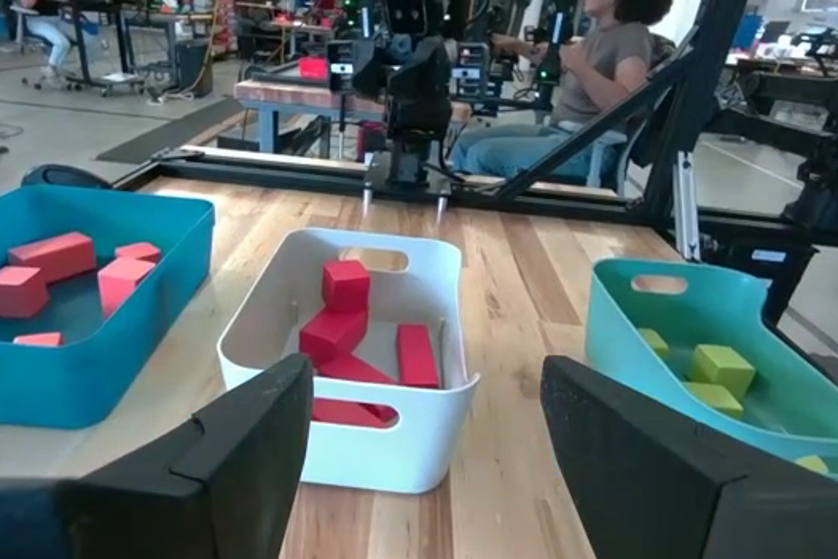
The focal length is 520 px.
How far are the fingers' ends from the grey bin @ [340, 359]? Tell me briefly. roughly 26.5 centimeters
